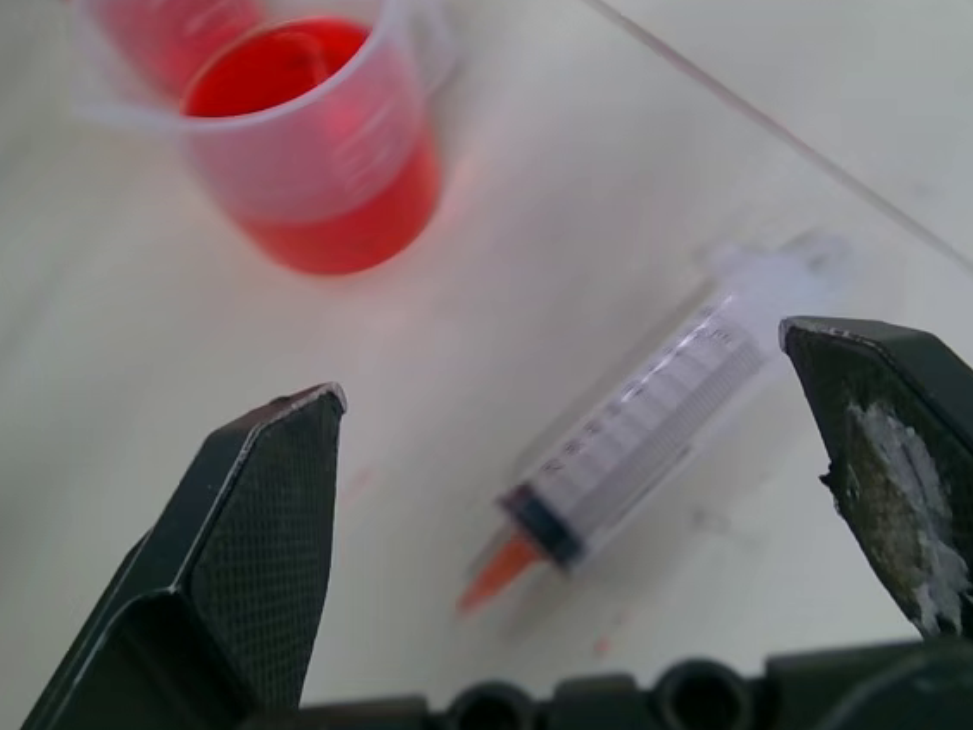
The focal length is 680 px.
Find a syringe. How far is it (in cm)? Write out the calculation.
Location: (651, 425)
Opposite edges: (613, 388), (689, 460)
Apparent size = √((689 − 613)² + (460 − 388)²) = 105 px
Real size ≈ 3.6 cm
Distance = focal length × real size ÷ apparent size = 680 × 3.6 ÷ 105 = 23.3 cm
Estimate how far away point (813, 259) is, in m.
0.265
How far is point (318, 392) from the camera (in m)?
0.099
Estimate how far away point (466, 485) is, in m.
0.230
